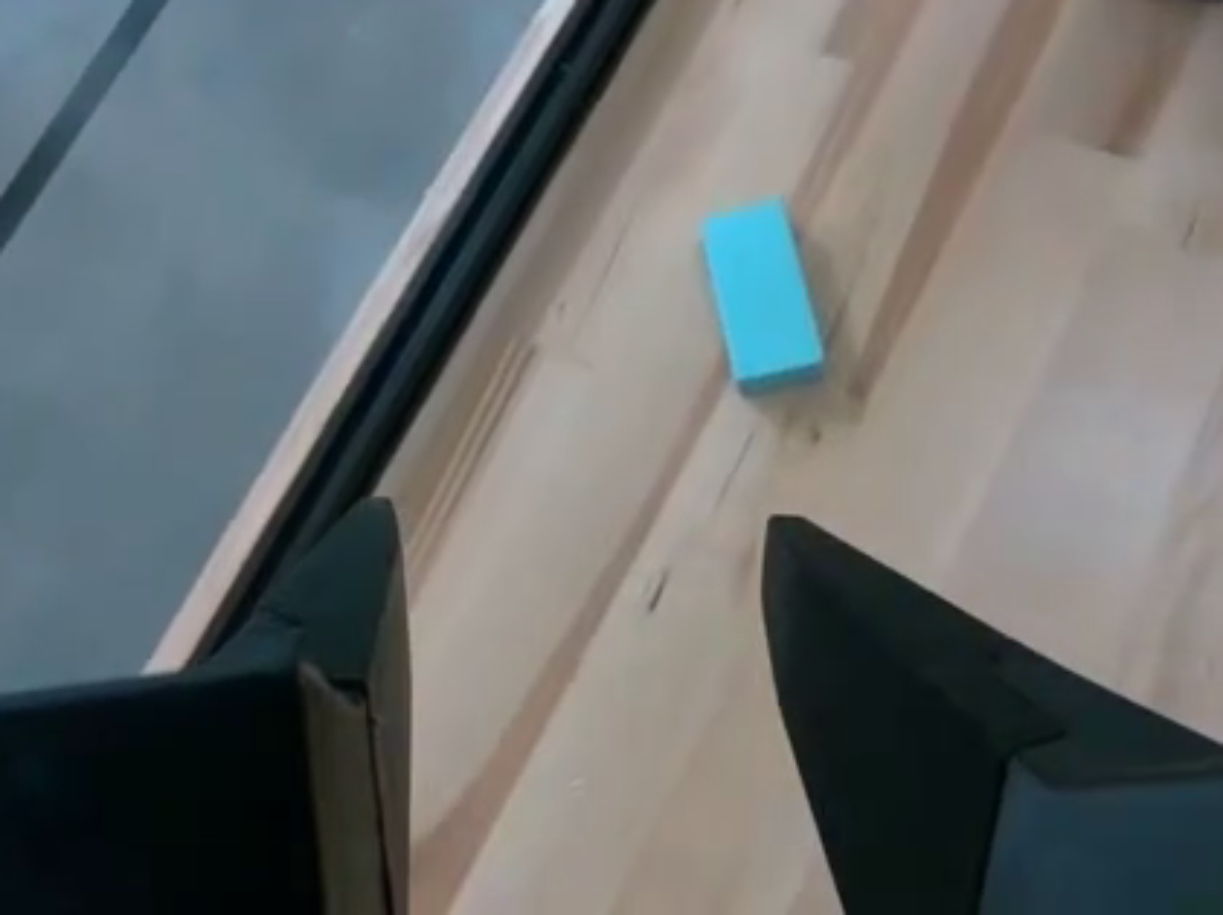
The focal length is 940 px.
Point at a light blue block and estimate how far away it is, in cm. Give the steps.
Location: (765, 294)
Edge pixels: (716, 309), (809, 285)
Size in the image = √((809 - 716)² + (309 - 285)²) = 96 px
True size ≈ 3.1 cm
Distance = focal length × true size / size in the image = 940 × 3.1 / 96 = 30.4 cm
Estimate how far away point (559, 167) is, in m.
0.355
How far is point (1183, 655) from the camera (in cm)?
25.8
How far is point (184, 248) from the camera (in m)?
1.518
